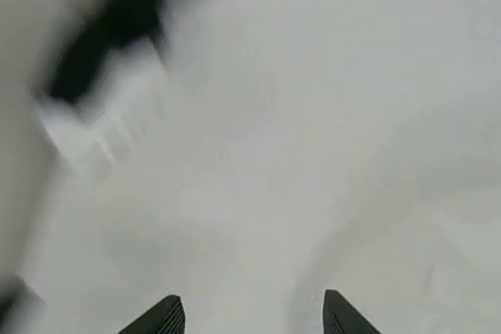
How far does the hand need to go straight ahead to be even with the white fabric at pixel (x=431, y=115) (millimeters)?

257 mm.

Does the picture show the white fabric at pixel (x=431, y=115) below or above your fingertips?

Above.

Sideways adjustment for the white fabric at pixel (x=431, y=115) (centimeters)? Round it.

Right by 13 cm.

